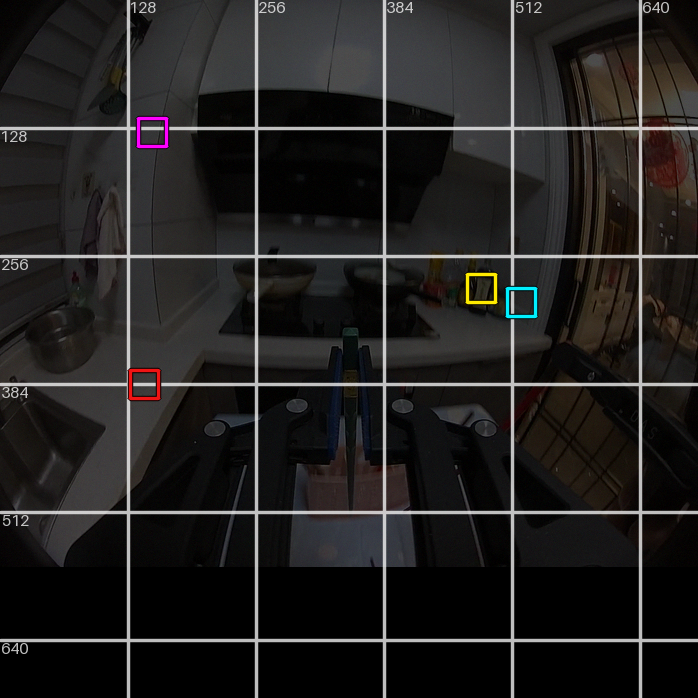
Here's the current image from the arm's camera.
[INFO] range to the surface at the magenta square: 0.513 m
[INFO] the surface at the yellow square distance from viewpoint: 1.127 m
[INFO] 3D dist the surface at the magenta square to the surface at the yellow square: 1.387 m
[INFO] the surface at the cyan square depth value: 1.111 m
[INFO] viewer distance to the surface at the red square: 0.473 m
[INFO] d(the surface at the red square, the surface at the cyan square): 1.482 m
